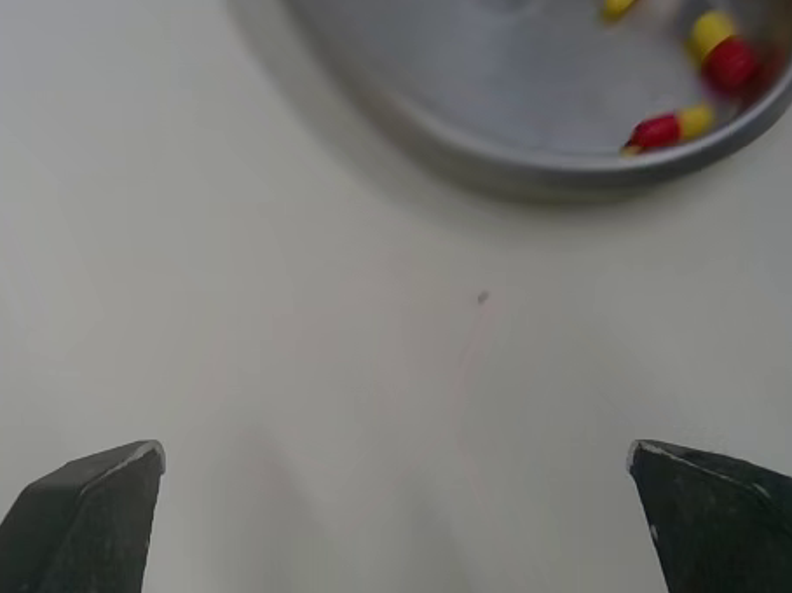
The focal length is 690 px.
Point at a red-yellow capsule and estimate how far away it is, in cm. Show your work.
Pixel: (670, 128)
Opposite edges: (629, 139), (713, 117)
Size in the image = √((713 − 629)² + (139 − 117)²) = 87 px
Actual size ≈ 2.1 cm
Depth = focal length × actual size / size in the image = 690 × 2.1 / 87 = 16.7 cm
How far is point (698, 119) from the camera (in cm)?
17.1
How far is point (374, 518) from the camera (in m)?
0.160
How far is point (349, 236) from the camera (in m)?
0.174
